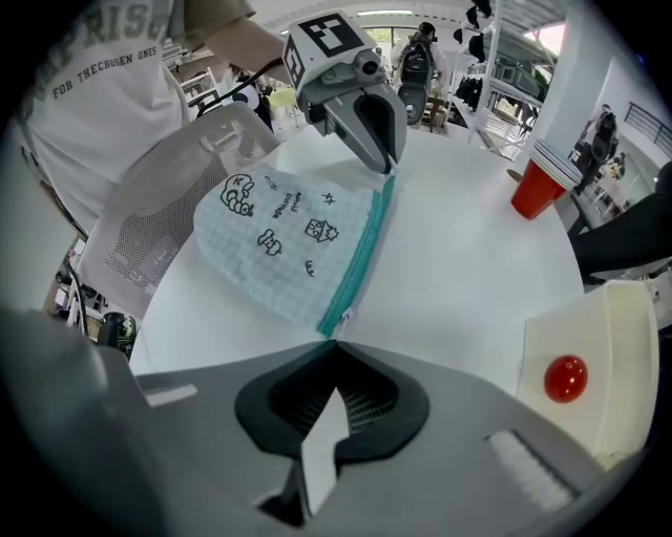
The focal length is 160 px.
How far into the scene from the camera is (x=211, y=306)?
0.131 m

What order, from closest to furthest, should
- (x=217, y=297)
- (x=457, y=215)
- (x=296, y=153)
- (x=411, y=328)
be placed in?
(x=411, y=328), (x=217, y=297), (x=457, y=215), (x=296, y=153)

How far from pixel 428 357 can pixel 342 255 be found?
0.107 m

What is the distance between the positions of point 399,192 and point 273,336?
0.209 m

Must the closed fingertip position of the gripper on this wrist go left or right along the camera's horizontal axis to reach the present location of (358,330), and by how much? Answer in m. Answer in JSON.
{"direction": "right", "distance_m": 0.022}

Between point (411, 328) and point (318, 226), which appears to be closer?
point (411, 328)

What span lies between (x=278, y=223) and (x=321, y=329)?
3.83 inches

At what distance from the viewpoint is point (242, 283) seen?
0.416 ft

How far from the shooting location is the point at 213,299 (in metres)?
0.134

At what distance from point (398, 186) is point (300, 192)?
127mm

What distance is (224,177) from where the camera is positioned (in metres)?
0.234

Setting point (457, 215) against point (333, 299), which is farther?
point (457, 215)

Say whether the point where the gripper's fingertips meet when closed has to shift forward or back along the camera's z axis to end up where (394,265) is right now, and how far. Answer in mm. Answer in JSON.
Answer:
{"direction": "forward", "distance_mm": 33}

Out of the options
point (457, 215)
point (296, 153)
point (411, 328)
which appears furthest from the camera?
point (296, 153)

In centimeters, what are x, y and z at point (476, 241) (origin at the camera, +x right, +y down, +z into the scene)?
(15.0, -2.7, 14.1)

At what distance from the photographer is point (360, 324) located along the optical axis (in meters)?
0.119

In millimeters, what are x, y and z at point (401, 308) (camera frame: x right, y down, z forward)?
(51, 35, 122)

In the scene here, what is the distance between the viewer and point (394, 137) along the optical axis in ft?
0.465

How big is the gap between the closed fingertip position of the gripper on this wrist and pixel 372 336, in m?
0.033

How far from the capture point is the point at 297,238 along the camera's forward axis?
133mm

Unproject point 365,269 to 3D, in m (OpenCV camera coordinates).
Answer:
(0.024, 0.003, 0.140)

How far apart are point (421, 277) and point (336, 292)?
7.7 centimetres

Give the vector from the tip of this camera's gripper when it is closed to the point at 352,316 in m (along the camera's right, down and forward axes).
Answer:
(0.017, -0.013, 0.016)

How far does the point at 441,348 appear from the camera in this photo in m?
0.103

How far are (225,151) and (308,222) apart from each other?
27.9cm

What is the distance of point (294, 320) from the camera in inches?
4.57

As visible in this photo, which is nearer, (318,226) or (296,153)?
(318,226)
